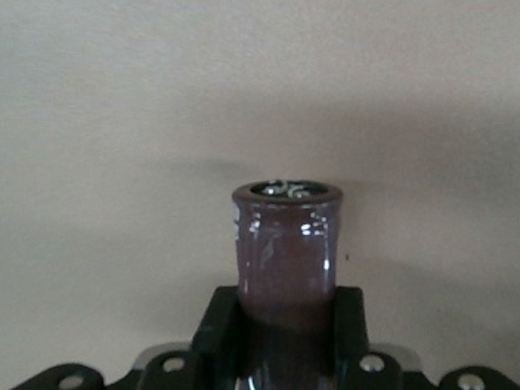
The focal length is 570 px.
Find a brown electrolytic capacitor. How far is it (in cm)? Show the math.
Location: (285, 217)
Edge pixels: (243, 307), (331, 307)
Size in the image = 331 − 243 = 88 px
True size ≈ 2.3 cm
Distance = focal length × true size ÷ size in the image = 570 × 2.3 ÷ 88 = 14.9 cm
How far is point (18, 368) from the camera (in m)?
0.203
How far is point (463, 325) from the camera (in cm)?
20.0
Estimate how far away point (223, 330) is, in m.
0.136
